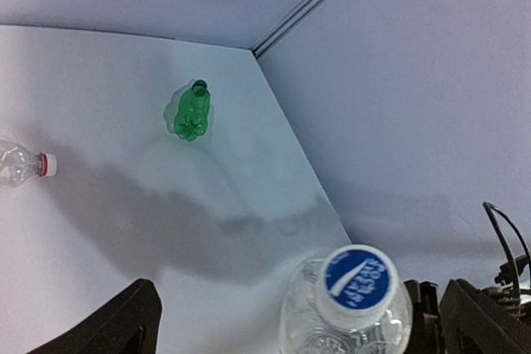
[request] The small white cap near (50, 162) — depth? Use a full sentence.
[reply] The image puts the small white cap near (50, 162) at a depth of 371 mm.
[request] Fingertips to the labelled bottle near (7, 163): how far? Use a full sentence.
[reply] The Euclidean distance from the gripper fingertips to the labelled bottle near (7, 163) is 412 mm.
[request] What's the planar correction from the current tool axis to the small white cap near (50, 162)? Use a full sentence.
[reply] The sideways and vertical offset from the gripper's axis to the small white cap near (50, 162) is 331 mm to the left and 111 mm down.
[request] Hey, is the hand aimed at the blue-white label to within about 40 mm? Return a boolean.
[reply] True
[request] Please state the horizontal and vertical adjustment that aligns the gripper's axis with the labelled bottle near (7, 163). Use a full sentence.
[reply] In the end effector's frame, pointing the fingers straight at the labelled bottle near (7, 163) calls for a shift of 352 mm to the left and 81 mm down.
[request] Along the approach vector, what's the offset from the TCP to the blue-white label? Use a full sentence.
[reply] For the fingertips to be even with the blue-white label, the arm must advance 21 mm.
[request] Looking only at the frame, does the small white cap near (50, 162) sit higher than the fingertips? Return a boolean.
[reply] True.
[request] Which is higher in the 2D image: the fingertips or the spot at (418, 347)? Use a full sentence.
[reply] In the 2D image, the fingertips appear higher than the spot at (418, 347).
